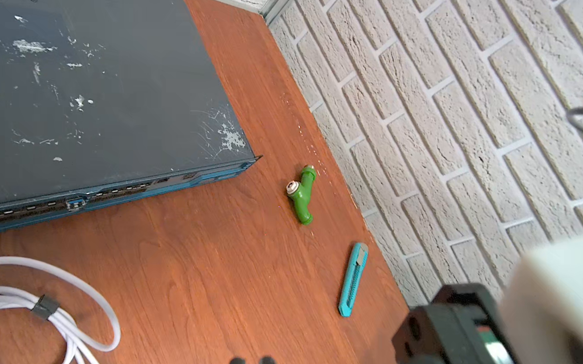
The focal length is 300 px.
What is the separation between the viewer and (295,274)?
42.5 cm

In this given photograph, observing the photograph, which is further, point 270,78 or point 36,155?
point 270,78

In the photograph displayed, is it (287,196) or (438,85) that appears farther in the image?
(438,85)

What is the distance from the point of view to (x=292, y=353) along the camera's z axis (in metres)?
0.36

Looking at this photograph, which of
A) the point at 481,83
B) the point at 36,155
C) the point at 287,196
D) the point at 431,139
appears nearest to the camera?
the point at 36,155

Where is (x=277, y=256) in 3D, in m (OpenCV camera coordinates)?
(-0.022, 0.098, 0.415)

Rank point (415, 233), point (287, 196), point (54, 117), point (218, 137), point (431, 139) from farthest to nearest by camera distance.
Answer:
point (415, 233) → point (431, 139) → point (287, 196) → point (218, 137) → point (54, 117)

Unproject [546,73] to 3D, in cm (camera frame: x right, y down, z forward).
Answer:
(37.5, -15.0, 50.6)

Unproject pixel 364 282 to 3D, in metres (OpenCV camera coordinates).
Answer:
(0.124, 0.168, 0.541)

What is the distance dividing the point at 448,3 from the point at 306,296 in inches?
20.09

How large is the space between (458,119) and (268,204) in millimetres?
376

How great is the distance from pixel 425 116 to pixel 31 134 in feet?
1.96

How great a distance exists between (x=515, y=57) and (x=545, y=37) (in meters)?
0.04

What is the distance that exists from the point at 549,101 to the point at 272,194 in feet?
1.44

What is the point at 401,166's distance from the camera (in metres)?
0.64

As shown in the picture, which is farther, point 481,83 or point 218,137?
point 481,83

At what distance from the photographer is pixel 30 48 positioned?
240 millimetres

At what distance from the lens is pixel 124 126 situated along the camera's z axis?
275mm

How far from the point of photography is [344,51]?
2.152ft

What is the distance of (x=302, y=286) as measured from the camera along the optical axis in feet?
1.40

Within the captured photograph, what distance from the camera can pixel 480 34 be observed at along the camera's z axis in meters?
0.54

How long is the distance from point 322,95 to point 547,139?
1.279 ft

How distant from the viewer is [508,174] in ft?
1.81
